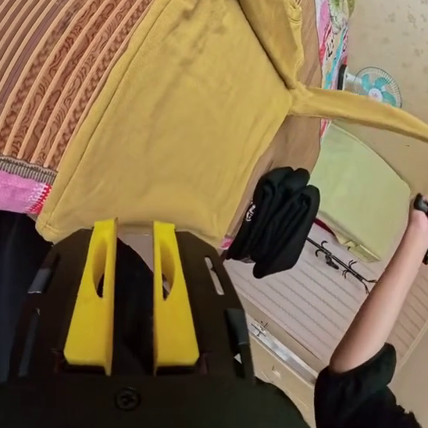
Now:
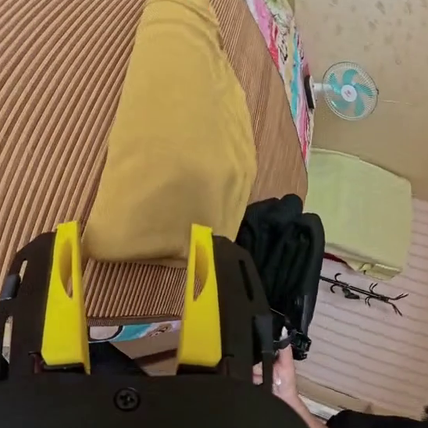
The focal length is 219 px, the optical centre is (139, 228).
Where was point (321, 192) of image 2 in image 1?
[327, 165]
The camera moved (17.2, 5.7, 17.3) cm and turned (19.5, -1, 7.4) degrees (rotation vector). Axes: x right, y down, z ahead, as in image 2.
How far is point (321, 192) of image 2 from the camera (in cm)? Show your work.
In image 1: (327, 165)
Lens distortion: too large to triangulate
Depth ≈ 164.4 cm
